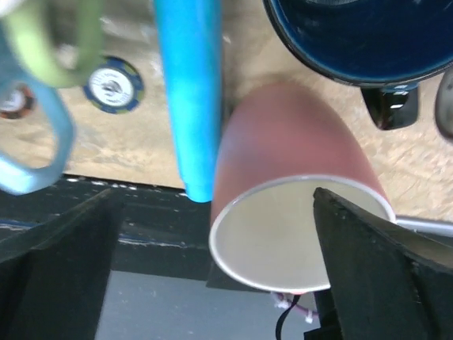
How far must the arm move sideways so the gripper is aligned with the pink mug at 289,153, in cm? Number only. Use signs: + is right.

+3

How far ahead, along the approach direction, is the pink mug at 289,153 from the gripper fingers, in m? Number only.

0.02

